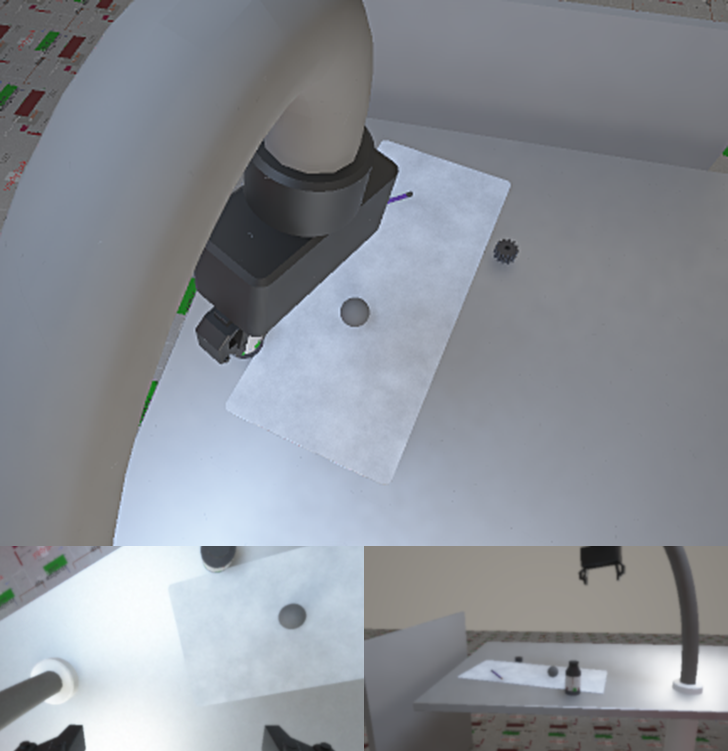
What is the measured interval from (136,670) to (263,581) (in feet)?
0.87

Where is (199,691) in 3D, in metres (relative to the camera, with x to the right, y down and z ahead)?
(0.031, 0.080, 0.476)

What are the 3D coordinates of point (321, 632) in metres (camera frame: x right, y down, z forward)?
(0.224, -0.023, 0.439)

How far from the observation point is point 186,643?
0.46 metres

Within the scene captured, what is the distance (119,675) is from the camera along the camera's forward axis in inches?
19.31

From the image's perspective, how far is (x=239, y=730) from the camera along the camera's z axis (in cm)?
48.3

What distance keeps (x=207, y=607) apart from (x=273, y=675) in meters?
0.16

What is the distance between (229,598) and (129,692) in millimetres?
249

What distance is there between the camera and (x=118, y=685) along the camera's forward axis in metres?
0.49

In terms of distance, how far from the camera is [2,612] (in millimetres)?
1189

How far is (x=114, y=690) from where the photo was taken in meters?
0.50

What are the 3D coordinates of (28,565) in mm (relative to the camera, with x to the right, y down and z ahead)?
(-677, -364, 1140)

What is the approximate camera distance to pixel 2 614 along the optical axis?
1190 mm

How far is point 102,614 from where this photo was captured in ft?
1.56

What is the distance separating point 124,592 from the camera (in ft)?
1.52
